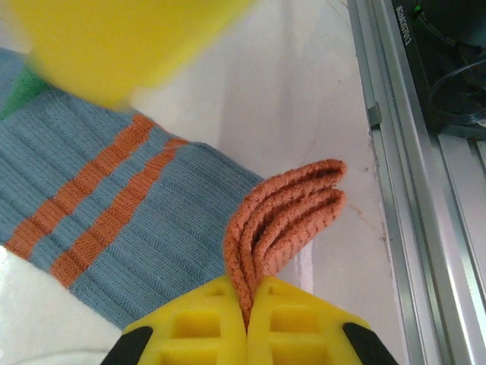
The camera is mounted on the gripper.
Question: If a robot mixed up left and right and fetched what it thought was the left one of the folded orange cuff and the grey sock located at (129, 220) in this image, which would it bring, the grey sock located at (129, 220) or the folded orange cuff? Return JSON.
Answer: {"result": "the folded orange cuff"}

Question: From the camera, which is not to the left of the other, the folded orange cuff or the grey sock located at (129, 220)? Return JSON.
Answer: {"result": "the folded orange cuff"}

